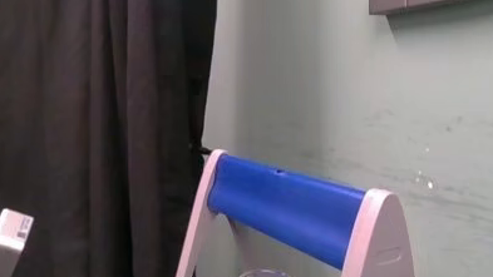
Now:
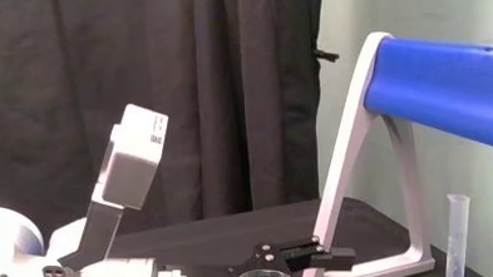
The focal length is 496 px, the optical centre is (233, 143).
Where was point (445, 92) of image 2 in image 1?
[255, 199]
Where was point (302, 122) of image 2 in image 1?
[180, 212]
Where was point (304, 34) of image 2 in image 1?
[183, 137]
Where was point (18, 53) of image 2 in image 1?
out of view
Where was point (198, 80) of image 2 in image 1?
[91, 172]
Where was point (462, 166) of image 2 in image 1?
hidden
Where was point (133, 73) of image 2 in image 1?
[30, 161]
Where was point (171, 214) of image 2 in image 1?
out of view
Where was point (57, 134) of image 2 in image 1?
out of view
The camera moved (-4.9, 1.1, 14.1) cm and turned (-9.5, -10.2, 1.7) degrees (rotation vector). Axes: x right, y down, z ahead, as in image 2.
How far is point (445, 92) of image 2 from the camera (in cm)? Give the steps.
Match in image 1: (255, 199)
Lens distortion: small
With the camera's turn undone = (255, 199) rotated by (9.5, 10.2, -1.7) degrees = (345, 115)
Parallax in x = 345 − 445 = -100 px
Pixels from centre = 345 − 233 = 112 px
Depth = (focal length × move right − pixels from centre × move ahead) ÷ parallax = (496 × (-4.9) − 112 × 14.1) ÷ (-100) = (-2430.4 − 1579.2) ÷ (-100) = -4009.6 ÷ (-100) = 40.1 cm
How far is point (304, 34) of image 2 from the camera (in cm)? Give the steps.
Match in image 1: (183, 137)
Lens distortion: small
With the camera's turn undone = (183, 137) rotated by (9.5, 10.2, -1.7) degrees = (270, 54)
Parallax in x = 270 − 304 = -34 px
Pixels from centre = 270 − 233 = 37 px
Depth = (focal length × move right − pixels from centre × move ahead) ÷ parallax = (496 × (-4.9) − 37 × 14.1) ÷ (-34) = (-2430.4 − 521.7) ÷ (-34) = -2952.1 ÷ (-34) = 86.8 cm
